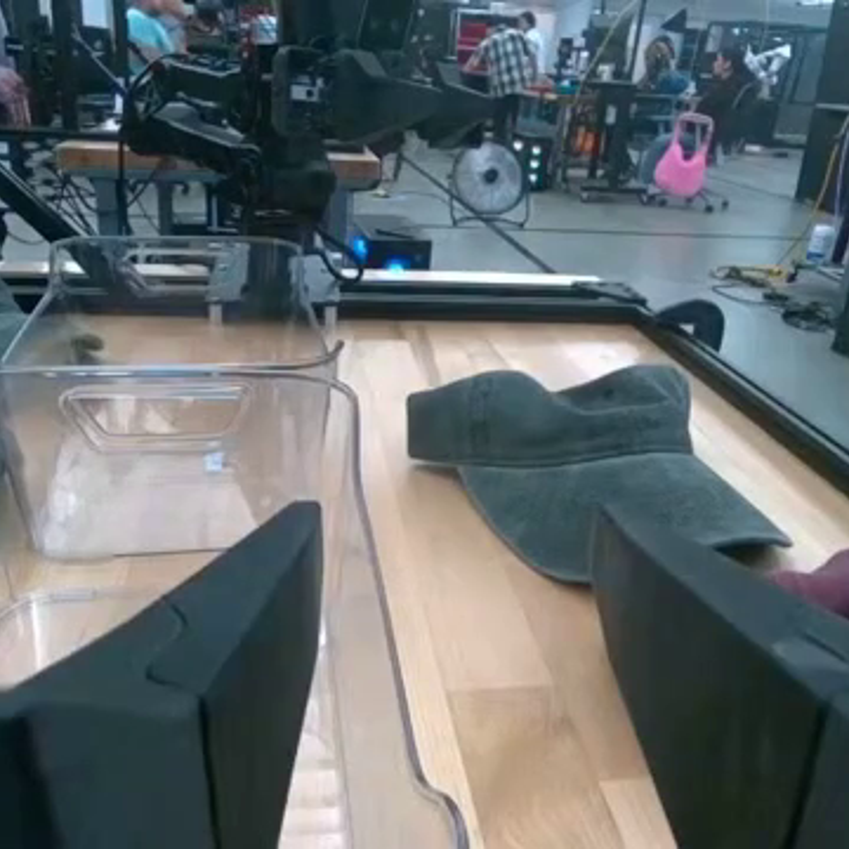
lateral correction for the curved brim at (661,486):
13.7 cm to the right.
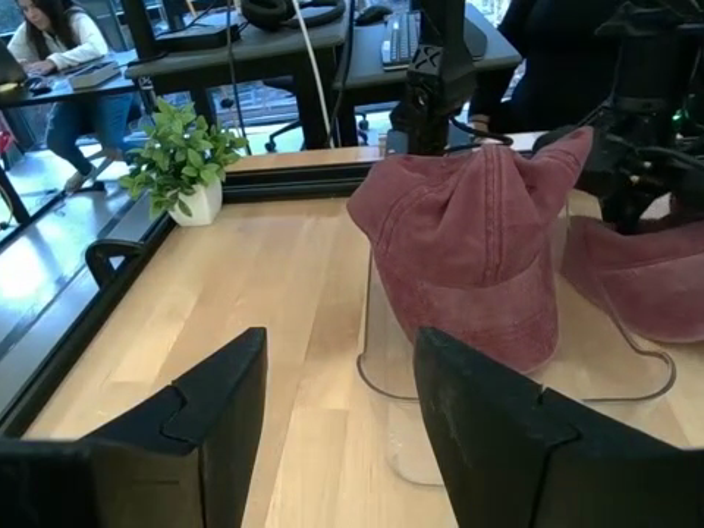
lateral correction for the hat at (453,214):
8.8 cm to the right.
